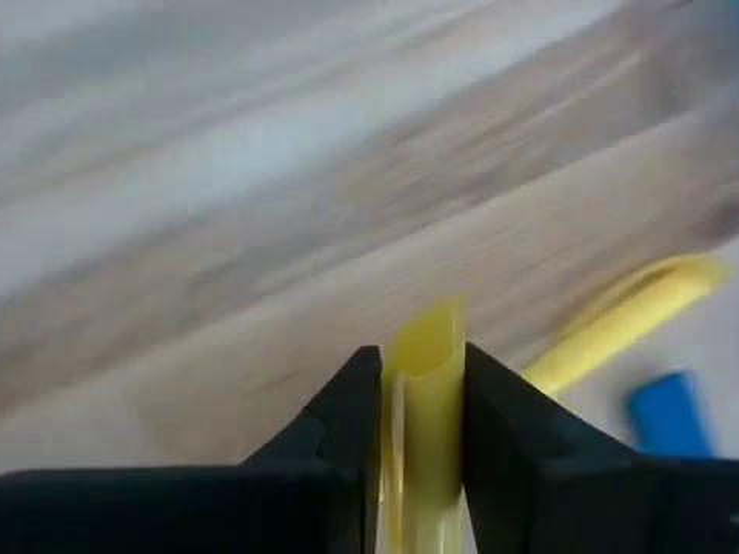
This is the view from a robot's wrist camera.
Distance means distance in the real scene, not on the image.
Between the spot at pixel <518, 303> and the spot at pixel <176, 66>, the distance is 12.0 cm.
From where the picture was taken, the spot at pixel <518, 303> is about 15.1 cm away.
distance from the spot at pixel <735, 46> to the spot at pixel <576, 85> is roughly 6.0 cm
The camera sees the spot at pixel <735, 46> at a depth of 16.7 cm.
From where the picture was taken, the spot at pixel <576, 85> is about 15.7 cm away.
